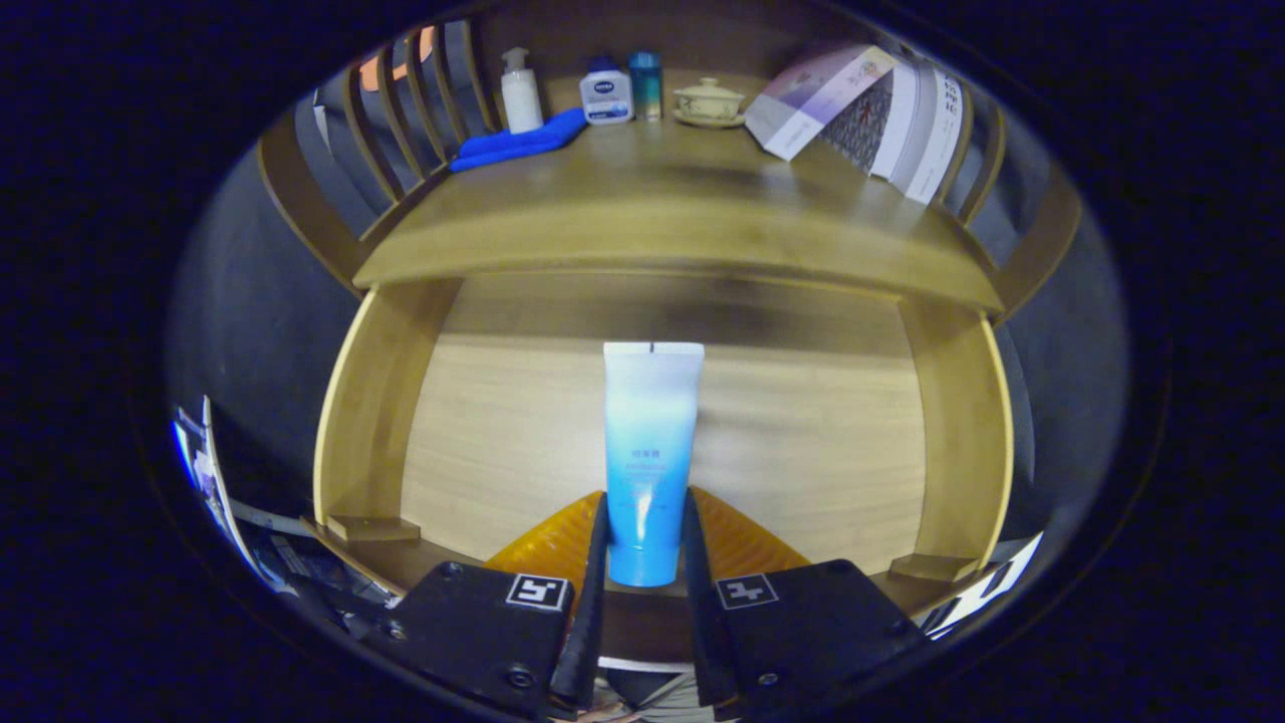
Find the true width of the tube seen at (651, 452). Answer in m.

The tube seen at (651, 452): about 0.032 m.

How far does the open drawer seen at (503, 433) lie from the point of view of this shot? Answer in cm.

The camera is 23.5 cm from the open drawer seen at (503, 433).

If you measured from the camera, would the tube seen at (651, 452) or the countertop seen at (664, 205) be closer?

The tube is in front.

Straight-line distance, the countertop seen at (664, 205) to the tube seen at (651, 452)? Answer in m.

Estimated: 0.164 m.

